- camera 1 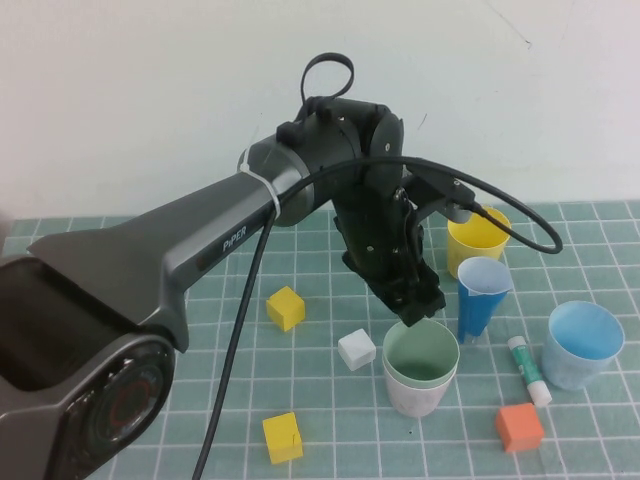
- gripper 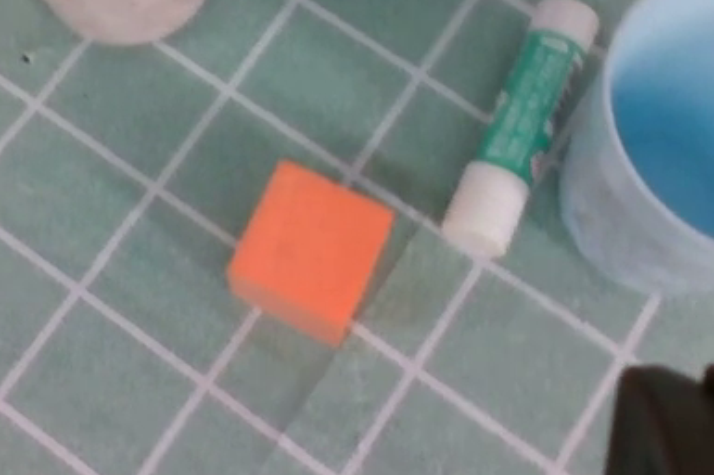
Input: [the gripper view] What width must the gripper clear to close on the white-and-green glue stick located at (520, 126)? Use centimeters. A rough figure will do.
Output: 2 cm
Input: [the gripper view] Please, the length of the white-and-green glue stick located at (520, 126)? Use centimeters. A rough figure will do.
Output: 9 cm
